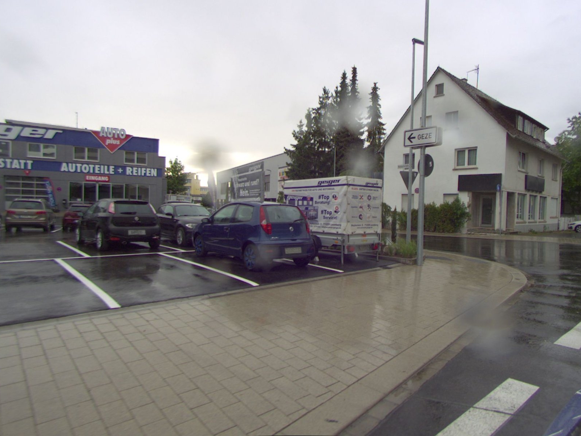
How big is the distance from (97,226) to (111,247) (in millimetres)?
695

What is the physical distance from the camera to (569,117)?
3826cm

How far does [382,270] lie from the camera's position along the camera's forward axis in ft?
27.2

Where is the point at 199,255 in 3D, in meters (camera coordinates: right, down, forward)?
(-2.35, 0.93, 9.41)

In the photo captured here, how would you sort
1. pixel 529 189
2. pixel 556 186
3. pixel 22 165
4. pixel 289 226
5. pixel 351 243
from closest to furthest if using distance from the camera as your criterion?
pixel 289 226, pixel 351 243, pixel 529 189, pixel 556 186, pixel 22 165

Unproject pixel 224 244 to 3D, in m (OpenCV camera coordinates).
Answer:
(-1.57, 0.60, 8.61)

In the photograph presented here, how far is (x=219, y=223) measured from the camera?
878cm

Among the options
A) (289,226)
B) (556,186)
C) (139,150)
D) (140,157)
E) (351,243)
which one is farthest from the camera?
(140,157)

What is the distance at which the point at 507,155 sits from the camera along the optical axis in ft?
76.5

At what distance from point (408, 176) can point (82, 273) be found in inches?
441

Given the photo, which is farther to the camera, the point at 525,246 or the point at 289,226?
the point at 525,246

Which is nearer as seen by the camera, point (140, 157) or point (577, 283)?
point (577, 283)

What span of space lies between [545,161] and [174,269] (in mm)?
32374

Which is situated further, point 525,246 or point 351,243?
point 525,246

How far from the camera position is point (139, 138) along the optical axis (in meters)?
42.4

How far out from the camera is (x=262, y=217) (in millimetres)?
7666

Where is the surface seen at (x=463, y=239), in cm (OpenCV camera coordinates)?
(1235, 147, 2545)

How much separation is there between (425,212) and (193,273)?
75.2 ft

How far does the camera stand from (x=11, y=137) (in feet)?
122

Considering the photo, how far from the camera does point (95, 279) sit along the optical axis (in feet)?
20.9

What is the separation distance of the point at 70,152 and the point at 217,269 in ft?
131

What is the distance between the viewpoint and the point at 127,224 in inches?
403

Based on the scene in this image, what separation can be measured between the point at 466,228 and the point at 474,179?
132 inches
